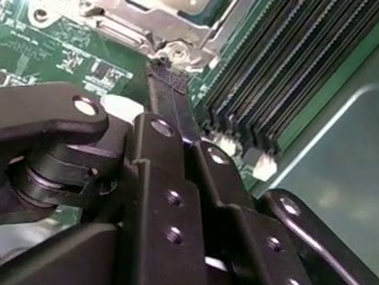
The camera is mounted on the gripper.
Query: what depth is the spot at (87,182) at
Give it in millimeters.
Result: The z-distance from the camera to the spot at (87,182) is 112 mm.
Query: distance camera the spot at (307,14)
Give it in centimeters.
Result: In camera coordinates, the spot at (307,14) has a depth of 19.1 cm.
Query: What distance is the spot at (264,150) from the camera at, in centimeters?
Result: The spot at (264,150) is at a depth of 21.3 cm.
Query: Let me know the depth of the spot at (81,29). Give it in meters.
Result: The range from the camera to the spot at (81,29) is 0.188 m.
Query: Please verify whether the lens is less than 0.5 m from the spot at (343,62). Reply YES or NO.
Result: YES
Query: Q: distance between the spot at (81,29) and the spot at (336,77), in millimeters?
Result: A straight line from the spot at (81,29) to the spot at (336,77) would be 101 mm long.
